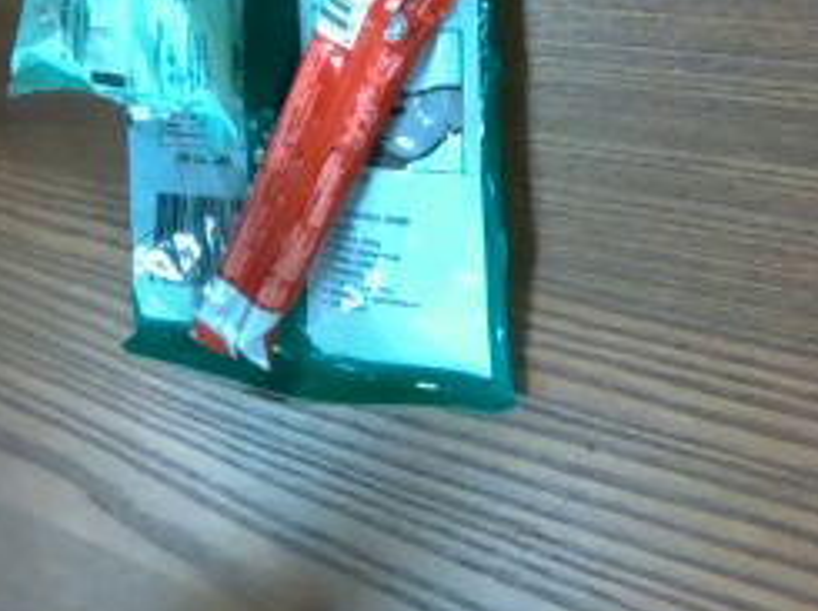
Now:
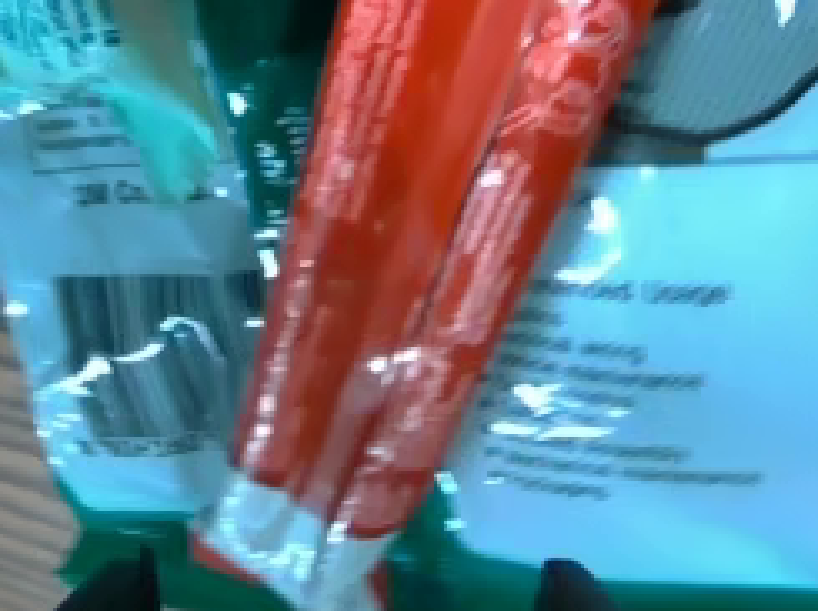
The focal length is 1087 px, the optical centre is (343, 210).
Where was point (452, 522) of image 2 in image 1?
[306, 329]
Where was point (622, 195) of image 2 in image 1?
[377, 178]
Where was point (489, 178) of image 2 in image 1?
[329, 161]
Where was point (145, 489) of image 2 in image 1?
[174, 307]
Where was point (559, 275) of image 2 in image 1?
[355, 209]
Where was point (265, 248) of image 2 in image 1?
[249, 188]
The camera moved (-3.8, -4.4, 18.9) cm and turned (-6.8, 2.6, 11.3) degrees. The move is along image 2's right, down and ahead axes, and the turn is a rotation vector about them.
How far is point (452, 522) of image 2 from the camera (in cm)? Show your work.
In image 1: (306, 329)
Lens distortion: small
With the camera's turn undone = (306, 329) rotated by (6.8, -2.6, -11.3) degrees = (268, 210)
Shift in y = 210 - 522 = -312 px
Pixels from centre = 210 - 210 = 0 px
Depth = (focal length * move down - pixels from centre * move ahead) / shift = (1087 * (-4.4) - 0 * 18.9) / (-312) = (-4782.8 - 0) / (-312) = -4782.8 / (-312) = 15.3 cm
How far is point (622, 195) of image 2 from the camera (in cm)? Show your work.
In image 1: (377, 178)
Lens distortion: small
With the camera's turn undone = (377, 178) rotated by (6.8, -2.6, -11.3) degrees = (308, 47)
Shift in x = 308 - 622 = -314 px
Pixels from centre = 308 - 343 = -35 px
Depth = (focal length * move right - pixels from centre * move ahead) / shift = (1087 * (-3.8) - (-35) * 18.9) / (-314) = (-4130.6 - (-661.5)) / (-314) = -3469.1 / (-314) = 11.0 cm
